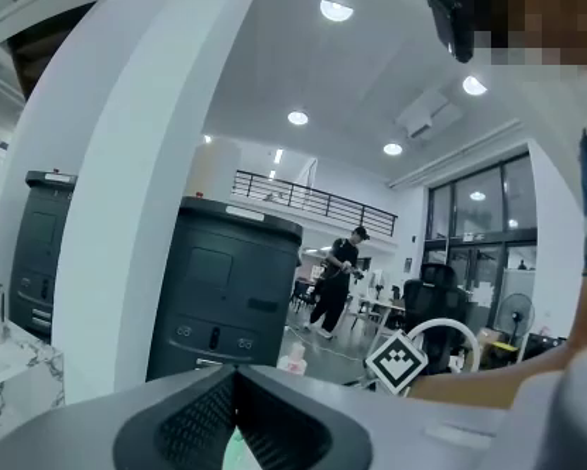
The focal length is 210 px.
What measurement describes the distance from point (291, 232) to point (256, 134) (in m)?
6.40

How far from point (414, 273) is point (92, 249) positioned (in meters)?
6.96

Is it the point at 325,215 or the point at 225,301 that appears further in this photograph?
the point at 325,215

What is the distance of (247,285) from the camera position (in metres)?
0.74

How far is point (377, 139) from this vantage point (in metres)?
5.87

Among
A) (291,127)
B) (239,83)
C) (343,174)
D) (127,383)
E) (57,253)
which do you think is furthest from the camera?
(343,174)

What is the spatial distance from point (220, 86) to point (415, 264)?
7.12m

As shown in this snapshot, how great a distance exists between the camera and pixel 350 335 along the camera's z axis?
12.980 feet

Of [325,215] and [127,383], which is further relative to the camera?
[325,215]

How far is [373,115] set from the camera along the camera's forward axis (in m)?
5.24

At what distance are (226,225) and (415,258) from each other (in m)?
6.59

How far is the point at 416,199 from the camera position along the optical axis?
651.7 cm

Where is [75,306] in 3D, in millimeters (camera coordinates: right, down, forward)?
(-509, 159, 317)

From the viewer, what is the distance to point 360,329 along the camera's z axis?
4.11 metres

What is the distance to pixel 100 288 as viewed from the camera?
34.4 cm

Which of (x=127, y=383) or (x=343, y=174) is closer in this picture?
(x=127, y=383)

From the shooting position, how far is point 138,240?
39.9cm

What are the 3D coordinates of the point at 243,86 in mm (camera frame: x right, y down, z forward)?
(-1075, -3800, 4868)

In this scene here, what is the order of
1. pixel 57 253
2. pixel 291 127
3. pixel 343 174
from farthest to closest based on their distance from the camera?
pixel 343 174 → pixel 291 127 → pixel 57 253

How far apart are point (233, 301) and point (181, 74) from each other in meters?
0.73

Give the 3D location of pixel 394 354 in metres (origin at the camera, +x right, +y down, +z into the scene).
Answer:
(0.150, 0.161, 0.270)

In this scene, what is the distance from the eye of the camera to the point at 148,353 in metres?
0.54

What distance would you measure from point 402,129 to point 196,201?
6.31m
